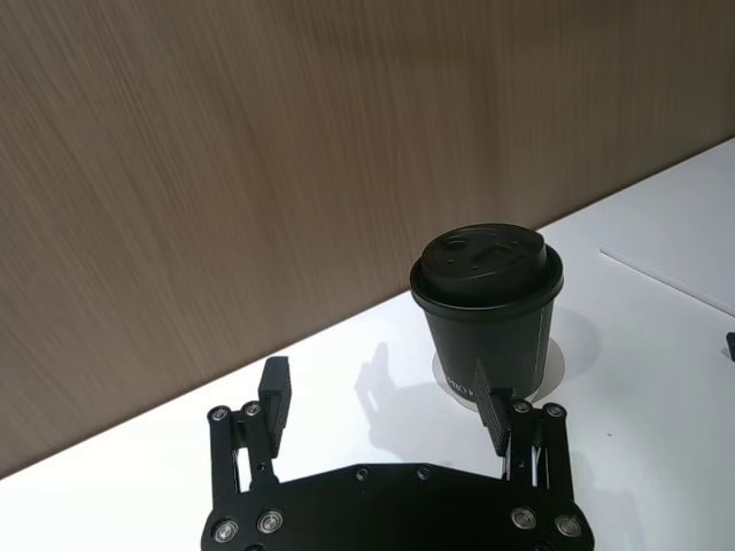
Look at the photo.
Q: Is pixel 402,473 in front of pixel 198,279, as seen from the camera?
A) Yes
B) No
A: A
Q: For this image, is pixel 713,338 less than 50cm away from the camera?
A) Yes
B) No
A: A
Q: Find the distance between pixel 446,146 and the camera.
A) 66cm
B) 41cm
A: B
Q: Depth to pixel 687,354, please.
A) 104cm
B) 31cm
C) 57cm
D) 17cm
A: B
Q: Tell me the distance between the camera and pixel 325,162.
A) 37cm
B) 139cm
C) 270cm
D) 71cm
A: A
Q: Estimate the camera's range to pixel 249,66.
A) 11cm
B) 19cm
C) 31cm
A: C
Q: What distance is there between pixel 198,279 and pixel 402,473?
A) 18cm
B) 29cm
A: B
Q: Distance from pixel 249,66 to pixel 446,146?
A) 39cm
B) 18cm
A: B
